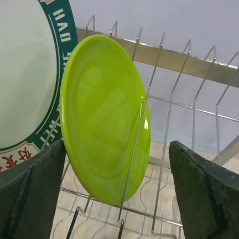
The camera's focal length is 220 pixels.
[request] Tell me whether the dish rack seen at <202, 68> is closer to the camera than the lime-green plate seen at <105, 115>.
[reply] No
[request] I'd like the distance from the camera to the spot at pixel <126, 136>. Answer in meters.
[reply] 0.224
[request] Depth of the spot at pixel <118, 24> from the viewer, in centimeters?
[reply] 39.8
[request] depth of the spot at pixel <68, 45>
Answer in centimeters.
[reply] 24.5
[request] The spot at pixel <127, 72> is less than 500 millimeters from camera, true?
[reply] Yes
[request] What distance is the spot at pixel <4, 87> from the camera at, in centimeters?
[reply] 18.1
